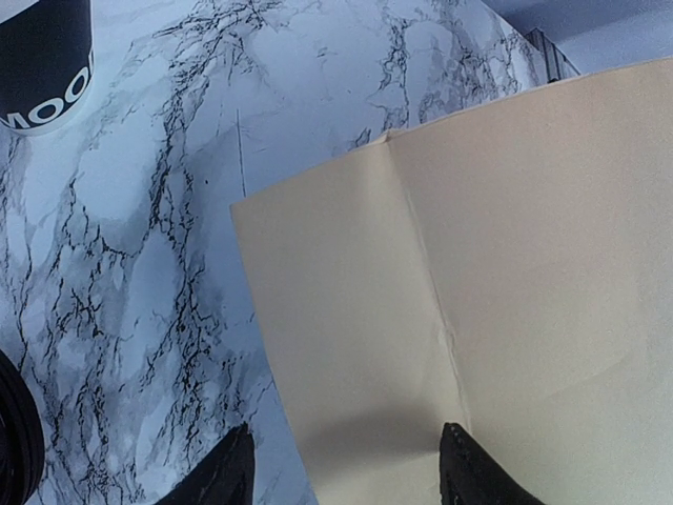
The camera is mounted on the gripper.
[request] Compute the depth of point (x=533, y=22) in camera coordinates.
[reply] Roughly 40.9 cm
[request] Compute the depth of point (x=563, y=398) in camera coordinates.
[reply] Roughly 8.5 cm
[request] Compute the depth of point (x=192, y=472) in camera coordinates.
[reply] Roughly 6.6 cm
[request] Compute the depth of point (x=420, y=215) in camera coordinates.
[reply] Roughly 9.3 cm
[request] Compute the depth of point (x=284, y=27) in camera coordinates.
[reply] Roughly 21.3 cm
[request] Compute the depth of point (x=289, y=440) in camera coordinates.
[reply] Roughly 17.2 cm
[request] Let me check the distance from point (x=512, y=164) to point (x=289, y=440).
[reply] Roughly 16.7 cm
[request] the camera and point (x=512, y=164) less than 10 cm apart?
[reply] Yes
